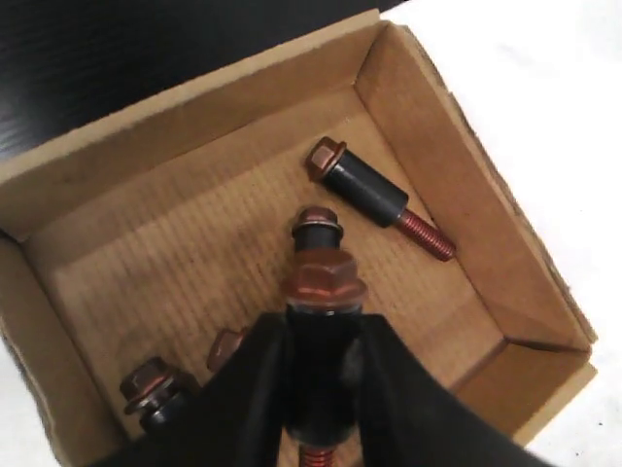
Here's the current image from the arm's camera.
Measured from the camera, point (x=543, y=19) is 258 mm away.
In the real scene, point (x=319, y=281) and the cardboard box at pixel (x=185, y=137) are separated by 98 mm, point to point.
In this image, the depth of the cardboard box at pixel (x=185, y=137) is roughly 177 mm.
In camera coordinates, point (x=101, y=105) has a depth of 186 mm.
